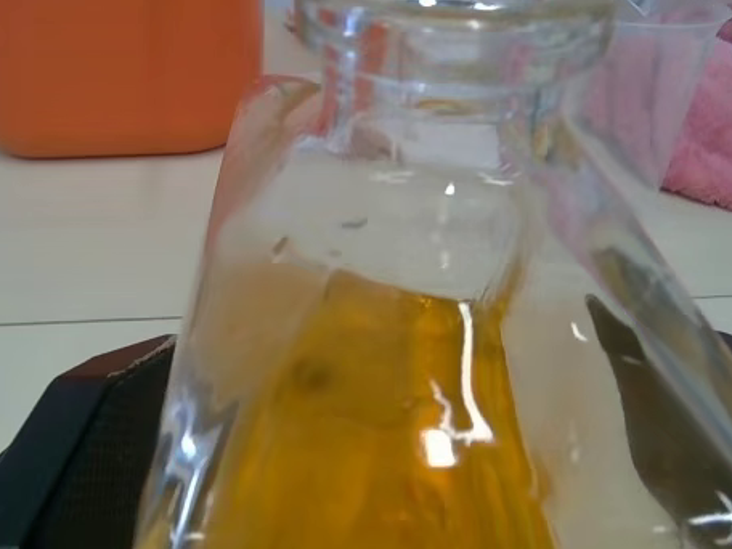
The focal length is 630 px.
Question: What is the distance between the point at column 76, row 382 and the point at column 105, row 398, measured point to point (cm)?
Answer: 0.4 cm

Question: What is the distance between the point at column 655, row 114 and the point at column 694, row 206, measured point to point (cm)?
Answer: 10.8 cm

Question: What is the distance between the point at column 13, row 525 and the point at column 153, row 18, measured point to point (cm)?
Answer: 26.5 cm

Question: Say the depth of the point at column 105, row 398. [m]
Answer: 0.060 m

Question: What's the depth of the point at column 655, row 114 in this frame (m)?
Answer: 0.224 m

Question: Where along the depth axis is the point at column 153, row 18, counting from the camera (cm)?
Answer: 27.1 cm

